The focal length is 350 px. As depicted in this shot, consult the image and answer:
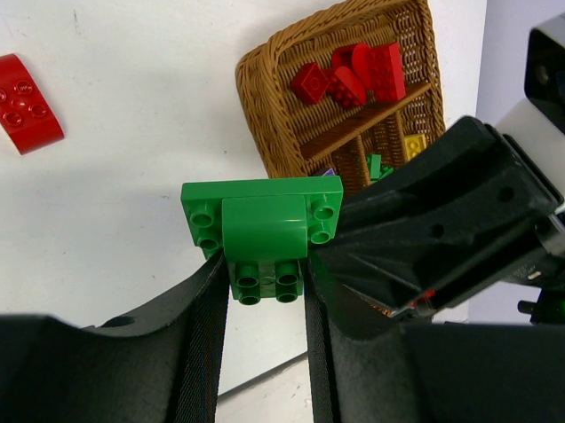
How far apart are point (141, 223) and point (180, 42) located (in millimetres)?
169

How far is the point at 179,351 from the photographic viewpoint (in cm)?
7.1

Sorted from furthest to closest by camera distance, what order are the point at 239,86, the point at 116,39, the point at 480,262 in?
the point at 239,86 → the point at 116,39 → the point at 480,262

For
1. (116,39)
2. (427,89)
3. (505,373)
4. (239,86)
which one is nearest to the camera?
(505,373)

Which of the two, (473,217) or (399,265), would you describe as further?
(399,265)

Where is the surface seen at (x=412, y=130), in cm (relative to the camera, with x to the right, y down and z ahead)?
(20.4, -12.7, 54.5)

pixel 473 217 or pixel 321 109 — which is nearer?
pixel 473 217

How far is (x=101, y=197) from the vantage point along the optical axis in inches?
11.44

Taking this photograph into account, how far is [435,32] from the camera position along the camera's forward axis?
1.900ft

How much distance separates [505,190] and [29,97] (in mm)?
294

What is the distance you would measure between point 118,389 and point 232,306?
353 mm

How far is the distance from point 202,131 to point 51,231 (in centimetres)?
15.6

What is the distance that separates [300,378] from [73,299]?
32.2cm

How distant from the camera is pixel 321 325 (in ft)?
0.284

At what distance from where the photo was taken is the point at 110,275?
304 millimetres

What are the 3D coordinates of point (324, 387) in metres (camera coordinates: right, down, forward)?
(0.010, 0.041, 0.080)

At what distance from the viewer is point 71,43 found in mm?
261

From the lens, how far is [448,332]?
0.112 ft

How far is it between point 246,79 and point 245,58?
0.078 feet

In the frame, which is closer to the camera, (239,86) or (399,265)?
(399,265)

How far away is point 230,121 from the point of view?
1.175ft

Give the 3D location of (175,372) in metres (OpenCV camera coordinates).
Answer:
(-0.021, 0.032, 0.069)

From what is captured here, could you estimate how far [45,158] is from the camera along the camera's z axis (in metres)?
0.261
